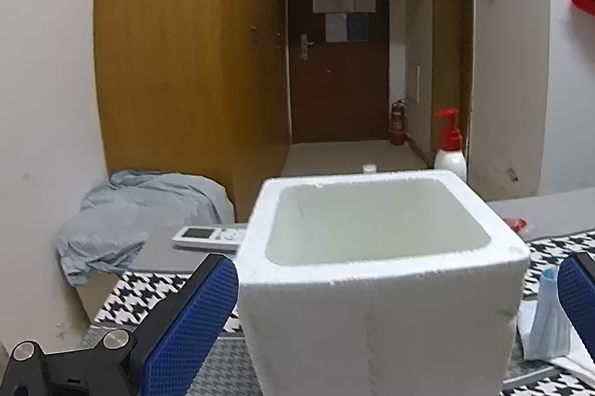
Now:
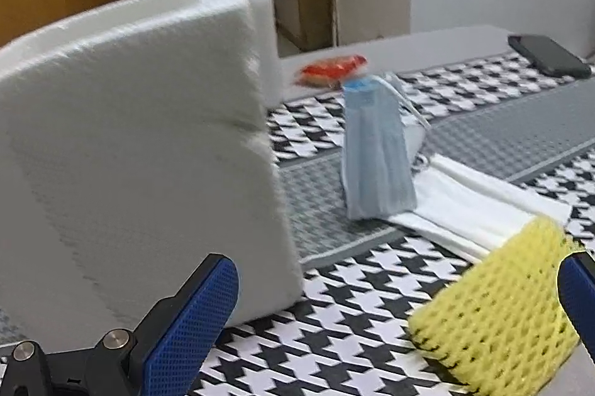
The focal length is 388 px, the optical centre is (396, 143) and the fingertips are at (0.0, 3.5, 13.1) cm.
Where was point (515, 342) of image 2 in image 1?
out of view
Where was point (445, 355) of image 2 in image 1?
out of view
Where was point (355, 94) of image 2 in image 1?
[548, 282]
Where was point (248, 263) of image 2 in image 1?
[476, 388]
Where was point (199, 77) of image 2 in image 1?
[497, 290]
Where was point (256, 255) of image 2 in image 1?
[483, 383]
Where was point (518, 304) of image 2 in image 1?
out of view
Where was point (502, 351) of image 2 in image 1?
out of view
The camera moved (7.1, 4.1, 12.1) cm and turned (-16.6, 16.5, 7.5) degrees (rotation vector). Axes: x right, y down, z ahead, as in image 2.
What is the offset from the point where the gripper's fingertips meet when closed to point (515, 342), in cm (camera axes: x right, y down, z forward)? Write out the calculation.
In image 1: out of view, so can't triangulate
Depth ≈ 16.3 cm
Right of the camera ≈ 5.7 cm
Down from the camera ≈ 9.6 cm
Offset = (right, down, depth) − fingertips = (5.7, 9.6, 16.3) − (0.0, 3.5, 13.1) = (5.7, 6.1, 3.2) cm
Would closing now pinch that exact spot? no
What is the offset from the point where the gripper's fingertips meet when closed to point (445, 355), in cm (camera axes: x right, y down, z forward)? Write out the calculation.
In image 1: out of view, so can't triangulate
Depth ≈ 16.0 cm
Right of the camera ≈ 2.3 cm
Down from the camera ≈ 9.9 cm
Offset = (right, down, depth) − fingertips = (2.3, 9.9, 16.0) − (0.0, 3.5, 13.1) = (2.3, 6.4, 2.9) cm
Would closing now pinch that exact spot? no
